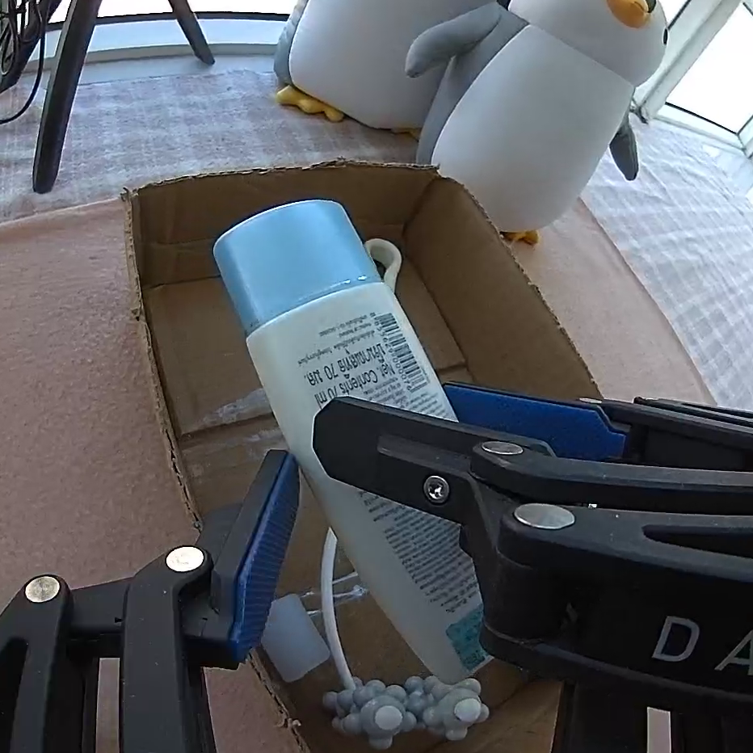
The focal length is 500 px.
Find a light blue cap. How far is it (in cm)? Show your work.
Pixel: (293, 254)
Edges: (225, 285), (356, 232)
Span in pixels = sqrt((356 - 225)^2 + (285 - 232)^2) = 141 px
Physical span: about 3.8 cm
Distance from the camera = focal length * physical span / span in pixels = 500 * 3.8 / 141 = 13.5 cm
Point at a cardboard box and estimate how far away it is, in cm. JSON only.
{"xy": [486, 326], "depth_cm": 25.3}
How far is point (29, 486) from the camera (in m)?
0.157
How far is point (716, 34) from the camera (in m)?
0.559
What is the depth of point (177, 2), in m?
0.272
